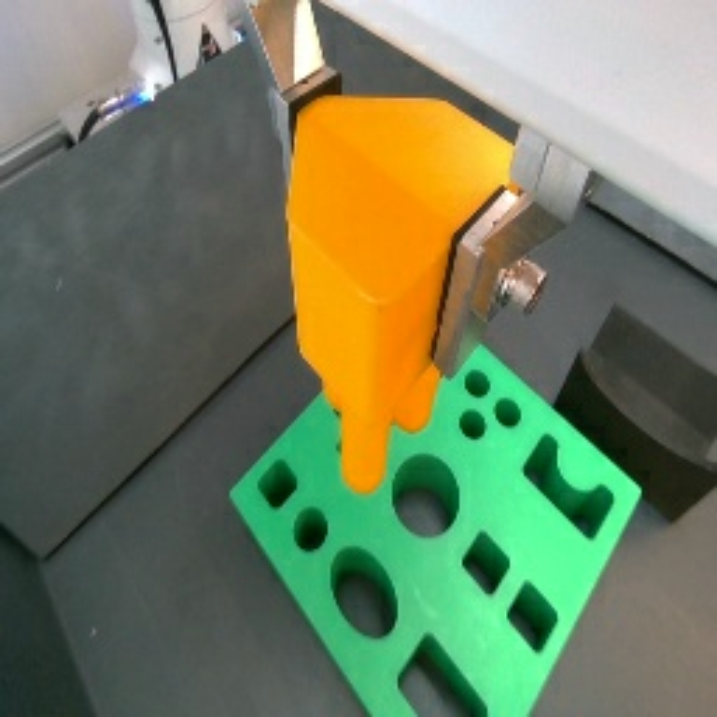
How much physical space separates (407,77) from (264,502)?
43.6 centimetres

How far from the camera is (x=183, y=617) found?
13.96 inches

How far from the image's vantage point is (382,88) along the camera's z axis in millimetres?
531

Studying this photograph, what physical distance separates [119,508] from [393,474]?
253mm

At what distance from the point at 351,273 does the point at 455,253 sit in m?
0.028

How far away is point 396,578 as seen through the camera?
31.3 centimetres

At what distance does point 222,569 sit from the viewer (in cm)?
37.0

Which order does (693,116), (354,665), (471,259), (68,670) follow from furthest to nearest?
(68,670), (354,665), (471,259), (693,116)

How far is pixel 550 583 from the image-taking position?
306 millimetres

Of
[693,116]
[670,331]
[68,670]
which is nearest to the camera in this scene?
[693,116]

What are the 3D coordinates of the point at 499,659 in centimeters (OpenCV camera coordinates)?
(9.9, 14.7, 28.7)

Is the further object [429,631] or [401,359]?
[429,631]

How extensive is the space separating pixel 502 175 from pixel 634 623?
1.111 feet

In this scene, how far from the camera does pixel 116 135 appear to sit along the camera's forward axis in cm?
37.6

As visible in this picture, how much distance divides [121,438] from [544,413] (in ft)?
1.220

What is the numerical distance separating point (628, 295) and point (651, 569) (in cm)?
23.2

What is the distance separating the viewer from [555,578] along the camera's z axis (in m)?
0.307

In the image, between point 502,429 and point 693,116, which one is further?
point 502,429

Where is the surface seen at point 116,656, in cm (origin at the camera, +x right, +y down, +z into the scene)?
(-18.5, 17.5, 34.3)

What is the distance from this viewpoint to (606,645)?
1.086ft

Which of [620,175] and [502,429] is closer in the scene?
[620,175]

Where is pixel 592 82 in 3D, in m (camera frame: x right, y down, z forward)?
(0.034, -0.030, 0.061)

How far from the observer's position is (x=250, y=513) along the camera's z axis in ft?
1.110
